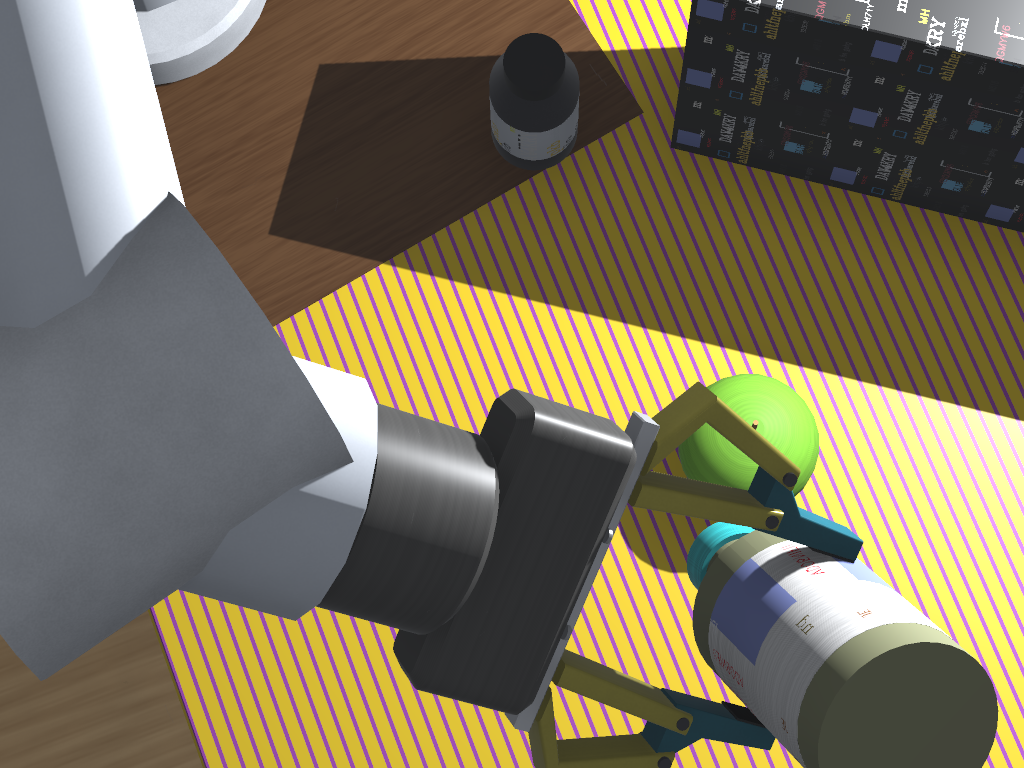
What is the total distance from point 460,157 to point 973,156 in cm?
26.3

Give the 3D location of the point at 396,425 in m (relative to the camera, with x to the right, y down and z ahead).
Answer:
(-0.035, 0.012, 0.747)

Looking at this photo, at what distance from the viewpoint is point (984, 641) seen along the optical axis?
121.1cm

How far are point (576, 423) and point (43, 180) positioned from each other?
18.0 centimetres

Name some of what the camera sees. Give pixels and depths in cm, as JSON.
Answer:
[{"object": "bottle", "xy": [835, 657], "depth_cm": 76.3}]

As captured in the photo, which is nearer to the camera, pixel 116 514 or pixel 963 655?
pixel 116 514

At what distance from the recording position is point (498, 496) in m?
0.753

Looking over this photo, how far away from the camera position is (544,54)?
3.922 feet

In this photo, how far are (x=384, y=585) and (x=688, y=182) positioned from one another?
573 millimetres

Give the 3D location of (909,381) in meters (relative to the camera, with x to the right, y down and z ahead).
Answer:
(0.199, -0.001, 1.245)

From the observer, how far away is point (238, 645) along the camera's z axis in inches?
47.79

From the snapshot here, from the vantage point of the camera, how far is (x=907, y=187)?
1.247 metres

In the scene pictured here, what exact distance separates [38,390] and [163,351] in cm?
3.6

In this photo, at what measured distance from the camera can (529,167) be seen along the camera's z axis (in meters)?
1.272

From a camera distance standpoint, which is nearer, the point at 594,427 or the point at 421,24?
the point at 594,427

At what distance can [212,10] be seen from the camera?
1263 mm

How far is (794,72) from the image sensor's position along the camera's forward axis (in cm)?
114.7
